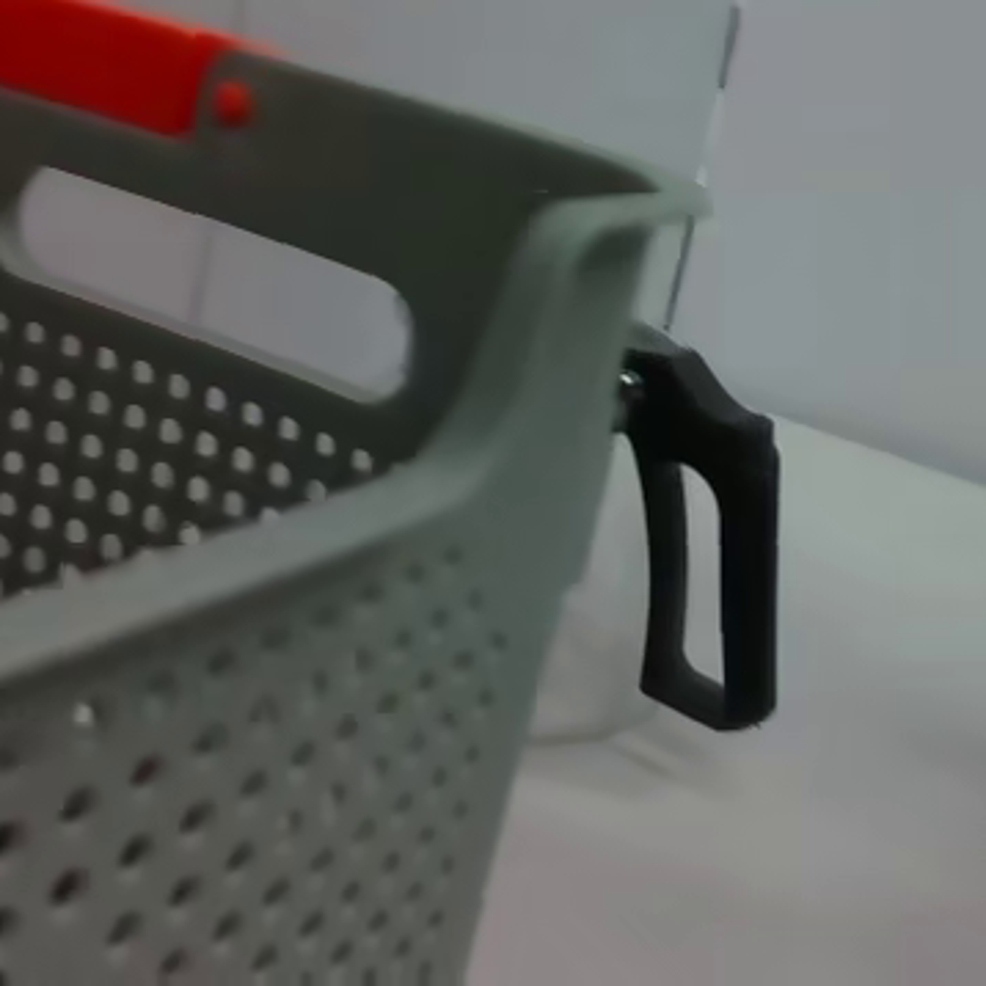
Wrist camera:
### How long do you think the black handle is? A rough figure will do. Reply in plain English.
In the real world, the longest dimension of the black handle is about 109 millimetres.

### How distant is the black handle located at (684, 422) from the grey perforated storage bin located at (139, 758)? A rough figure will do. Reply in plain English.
Measured point to point, the grey perforated storage bin located at (139, 758) and the black handle located at (684, 422) are 282 millimetres apart.

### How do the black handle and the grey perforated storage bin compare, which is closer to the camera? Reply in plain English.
Looking at the black handle and the grey perforated storage bin, what sits nearer the lens is the grey perforated storage bin.

